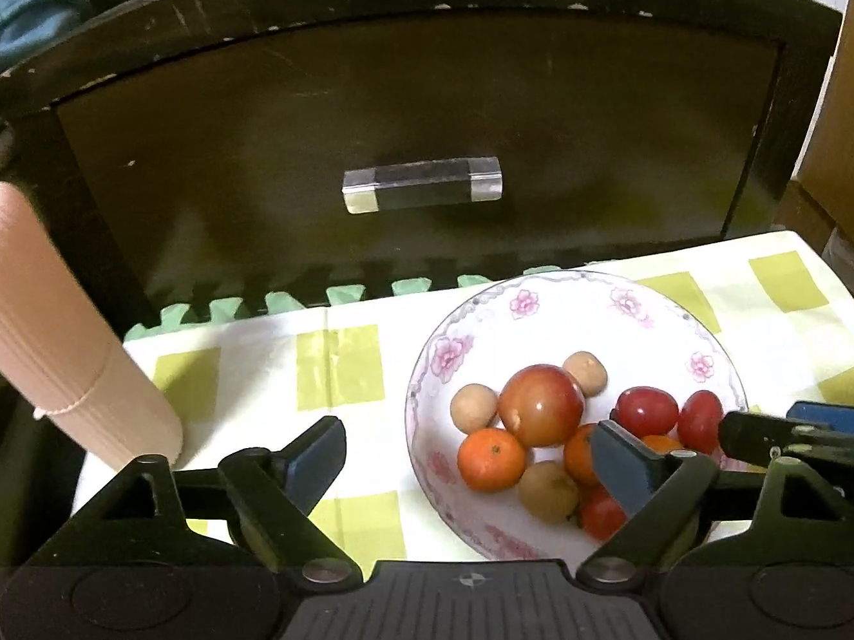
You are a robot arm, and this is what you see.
Would a ruler show the metal handle as wider than 63 millimetres? (yes/no)
Answer:
No.
What length does the metal handle have? Use millimeters. Digits only.
Answer:
90
Distance of the metal handle from the lens? Use millimeters. Digits only.
Answer:
259
what is distance of the plate to the camera
Use millimeters. Digits only.
Answer:
290
